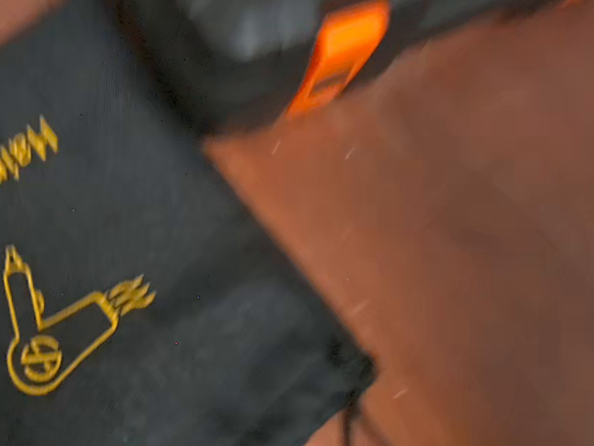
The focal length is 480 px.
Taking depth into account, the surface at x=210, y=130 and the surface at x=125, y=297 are 95 millimeters apart.
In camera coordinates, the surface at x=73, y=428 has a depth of 188 millimeters.
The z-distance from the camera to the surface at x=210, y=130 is 260 millimeters.
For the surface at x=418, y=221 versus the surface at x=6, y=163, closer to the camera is the surface at x=6, y=163.
